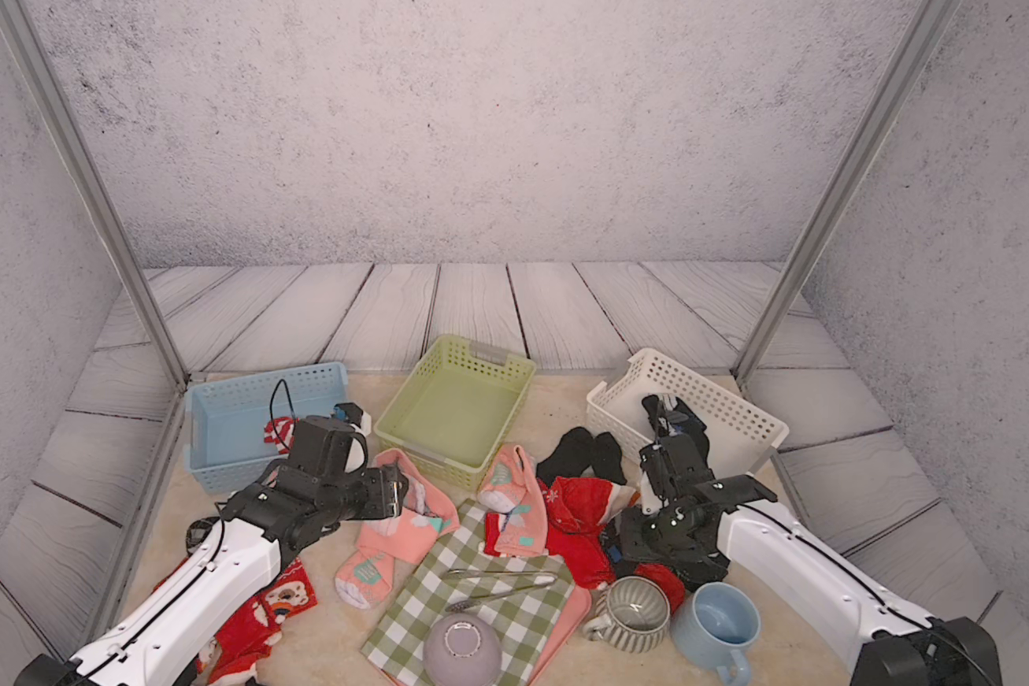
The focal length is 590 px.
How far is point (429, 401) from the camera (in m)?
1.194
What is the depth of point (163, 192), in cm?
97.2
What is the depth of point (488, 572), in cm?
94.4
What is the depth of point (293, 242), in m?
1.050
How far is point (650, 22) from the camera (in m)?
0.796
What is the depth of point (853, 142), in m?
0.905
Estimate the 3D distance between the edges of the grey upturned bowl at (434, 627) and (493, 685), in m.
0.110
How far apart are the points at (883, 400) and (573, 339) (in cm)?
52.3
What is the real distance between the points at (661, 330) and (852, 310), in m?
0.322
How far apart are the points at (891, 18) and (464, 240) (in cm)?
64.8
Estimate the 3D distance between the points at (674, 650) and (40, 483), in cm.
93.2
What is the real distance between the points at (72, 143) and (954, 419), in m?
1.286
